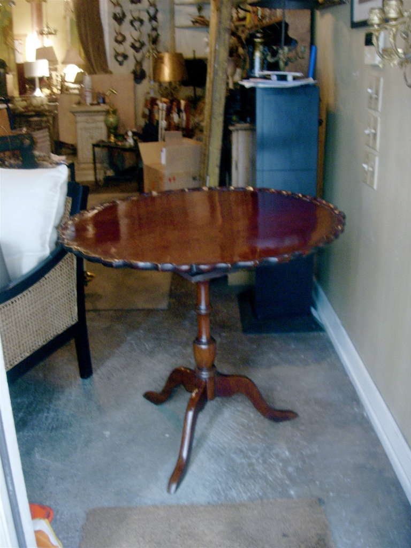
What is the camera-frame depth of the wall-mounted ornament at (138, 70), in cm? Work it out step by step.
Opposite edges: (134, 56), (138, 84)
True span across the view ≈ 36.7 cm
Span in pixels = sqrt((138 - 134)^2 + (84 - 56)^2) = 28 px
Focal length ≈ 580 px
Distance = focal length * true span / span in pixels = 580 * 36.7 / 28 = 760.2 cm
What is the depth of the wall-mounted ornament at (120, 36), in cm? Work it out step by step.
Opposite edges: (119, 30), (119, 44)
True span across the view ≈ 18.5 cm
Span in pixels = 44 - 30 = 14 px
Distance = focal length * true span / span in pixels = 580 * 18.5 / 14 = 766.4 cm
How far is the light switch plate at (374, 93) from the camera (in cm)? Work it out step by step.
Opposite edges: (375, 75), (373, 111)
True span across the view ≈ 13.2 cm
Span in pixels = sqrt((375 - 373)^2 + (111 - 75)^2) = 36 px
Distance = focal length * true span / span in pixels = 580 * 13.2 / 36 = 212.7 cm
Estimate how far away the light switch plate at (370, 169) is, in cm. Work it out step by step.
Opposite edges: (370, 149), (370, 187)
True span across the view ≈ 14.5 cm
Span in pixels = 187 - 149 = 38 px
Distance = focal length * true span / span in pixels = 580 * 14.5 / 38 = 221.3 cm
